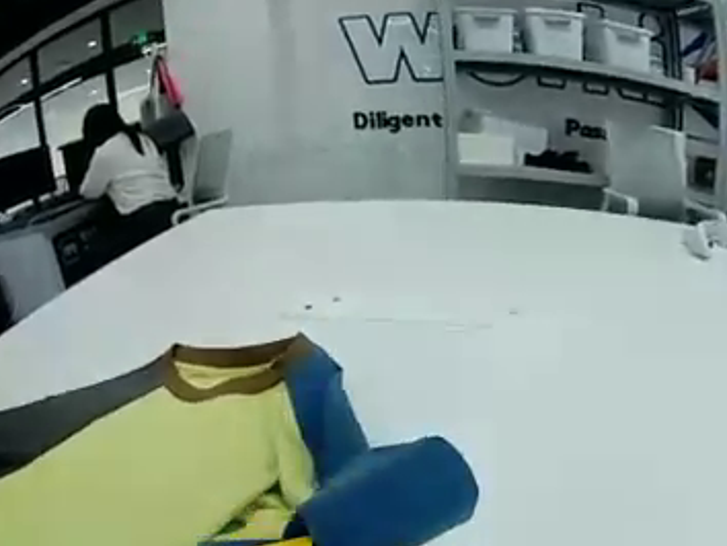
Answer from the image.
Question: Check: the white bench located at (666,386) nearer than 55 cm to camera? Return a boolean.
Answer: true

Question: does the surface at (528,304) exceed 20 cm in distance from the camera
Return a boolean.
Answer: true

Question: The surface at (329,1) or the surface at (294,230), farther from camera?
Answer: the surface at (329,1)

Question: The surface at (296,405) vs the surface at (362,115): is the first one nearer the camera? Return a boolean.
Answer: true

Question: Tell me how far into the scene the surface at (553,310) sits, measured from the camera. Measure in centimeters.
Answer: roughly 45.6 cm

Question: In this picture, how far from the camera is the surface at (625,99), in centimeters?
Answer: roughly 221.4 cm

